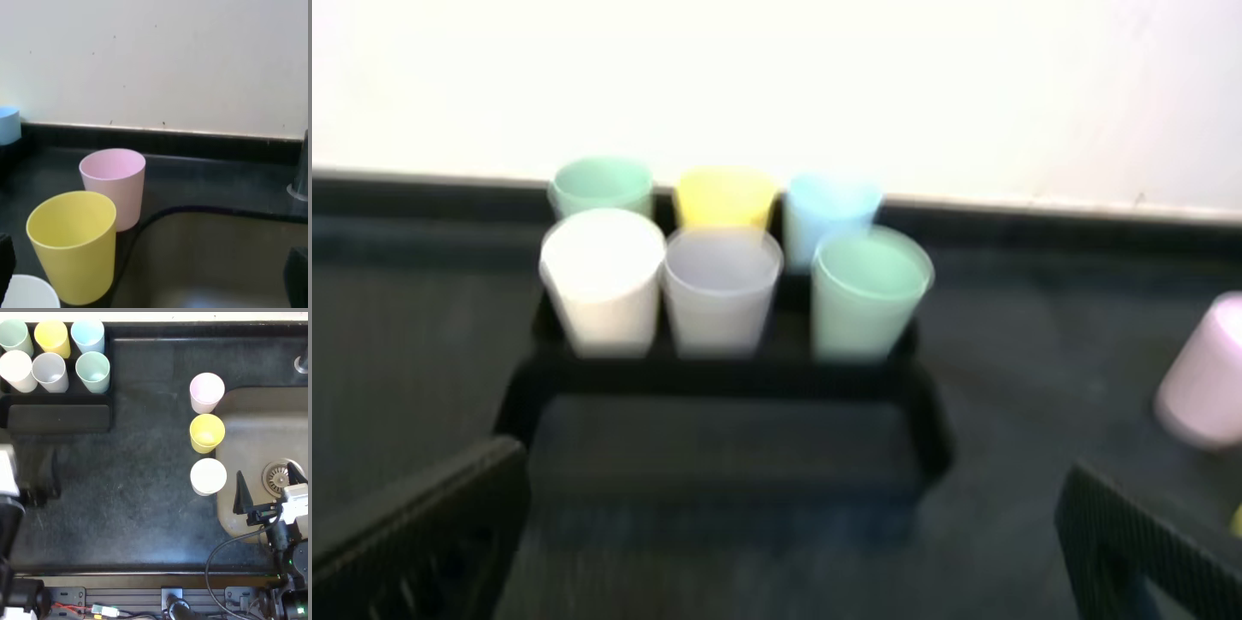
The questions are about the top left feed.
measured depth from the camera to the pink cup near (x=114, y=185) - 11.9 inches.
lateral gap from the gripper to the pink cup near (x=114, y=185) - Left: 1.6 inches.
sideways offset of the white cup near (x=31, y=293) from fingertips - Left: 4.4 inches.
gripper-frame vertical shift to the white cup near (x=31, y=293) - Down: 6.3 inches.
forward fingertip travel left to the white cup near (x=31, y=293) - 3.8 inches.
